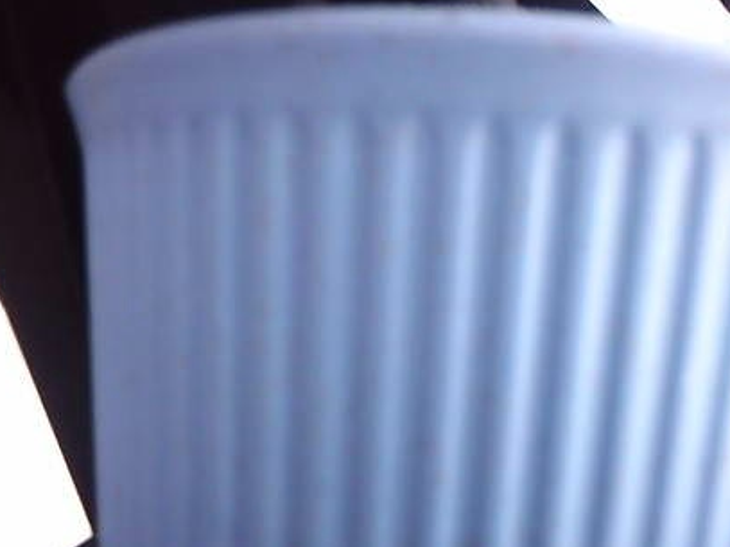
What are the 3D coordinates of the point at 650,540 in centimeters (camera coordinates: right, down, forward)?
(2.2, 2.0, 6.0)

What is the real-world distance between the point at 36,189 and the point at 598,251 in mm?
56

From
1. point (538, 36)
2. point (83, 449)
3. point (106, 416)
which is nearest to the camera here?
point (538, 36)

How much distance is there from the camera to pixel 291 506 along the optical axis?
2.41 inches

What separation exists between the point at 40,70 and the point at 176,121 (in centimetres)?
2.3

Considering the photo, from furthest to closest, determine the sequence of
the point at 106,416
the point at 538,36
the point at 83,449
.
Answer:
the point at 83,449
the point at 106,416
the point at 538,36

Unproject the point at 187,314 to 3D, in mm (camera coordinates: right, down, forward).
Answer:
(-14, 3, 64)

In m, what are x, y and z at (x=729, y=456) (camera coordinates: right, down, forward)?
(0.028, 0.014, 0.060)

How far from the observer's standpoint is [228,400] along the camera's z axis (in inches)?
2.46

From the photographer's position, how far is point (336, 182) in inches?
2.24

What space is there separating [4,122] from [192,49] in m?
0.029

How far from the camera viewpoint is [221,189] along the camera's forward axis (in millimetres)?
61

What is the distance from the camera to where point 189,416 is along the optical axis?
0.065m

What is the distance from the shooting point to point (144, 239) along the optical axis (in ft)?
0.217

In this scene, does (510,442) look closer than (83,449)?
Yes

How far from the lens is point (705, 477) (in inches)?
2.35

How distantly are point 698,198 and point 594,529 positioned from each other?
25 mm

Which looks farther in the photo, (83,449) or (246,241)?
(83,449)

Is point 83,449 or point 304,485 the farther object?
point 83,449

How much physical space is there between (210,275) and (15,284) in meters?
0.038

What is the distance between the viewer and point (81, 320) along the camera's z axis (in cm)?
9.2

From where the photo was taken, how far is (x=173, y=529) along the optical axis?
68 millimetres

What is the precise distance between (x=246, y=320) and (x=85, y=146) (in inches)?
0.94
